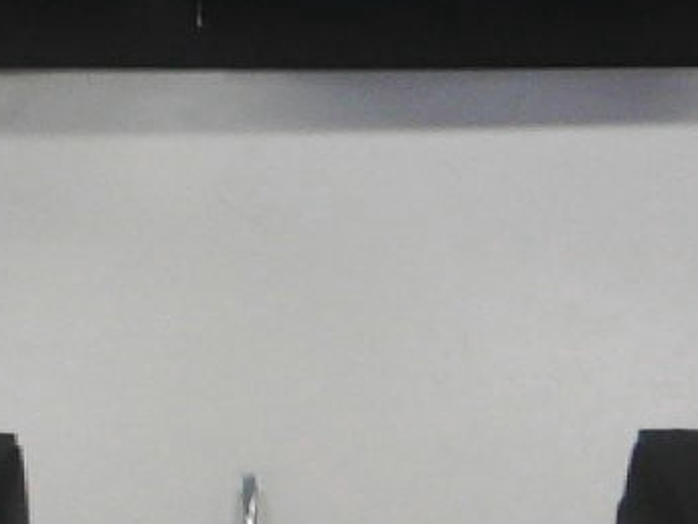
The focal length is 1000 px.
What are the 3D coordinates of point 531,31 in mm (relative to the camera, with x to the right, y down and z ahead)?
(120, -152, 660)

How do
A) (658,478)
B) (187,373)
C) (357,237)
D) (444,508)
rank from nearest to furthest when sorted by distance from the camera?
(658,478), (444,508), (187,373), (357,237)

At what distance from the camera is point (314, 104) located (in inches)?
25.23

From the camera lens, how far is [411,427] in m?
0.49

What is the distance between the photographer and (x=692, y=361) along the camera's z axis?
1.710 ft

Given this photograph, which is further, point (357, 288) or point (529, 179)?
point (529, 179)

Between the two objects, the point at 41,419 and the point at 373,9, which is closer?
the point at 41,419

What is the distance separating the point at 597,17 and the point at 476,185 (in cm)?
16.0

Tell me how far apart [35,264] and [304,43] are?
9.00 inches

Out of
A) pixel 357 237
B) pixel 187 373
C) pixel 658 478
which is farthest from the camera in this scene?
pixel 357 237

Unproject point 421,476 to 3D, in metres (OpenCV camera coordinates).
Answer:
(0.034, 0.102, 0.479)

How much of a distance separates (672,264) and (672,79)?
15.5 centimetres

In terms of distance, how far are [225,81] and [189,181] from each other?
90 millimetres

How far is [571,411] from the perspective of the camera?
0.50 meters

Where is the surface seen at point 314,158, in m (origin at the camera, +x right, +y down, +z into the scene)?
(-0.021, -0.063, 0.610)

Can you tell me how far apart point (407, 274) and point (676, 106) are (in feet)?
0.72

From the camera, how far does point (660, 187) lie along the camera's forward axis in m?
0.60

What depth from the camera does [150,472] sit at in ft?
1.57

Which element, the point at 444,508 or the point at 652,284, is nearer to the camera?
the point at 444,508

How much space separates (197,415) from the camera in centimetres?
49.9

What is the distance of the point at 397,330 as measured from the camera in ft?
1.74

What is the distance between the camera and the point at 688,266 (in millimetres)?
560

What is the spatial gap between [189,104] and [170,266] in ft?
0.43
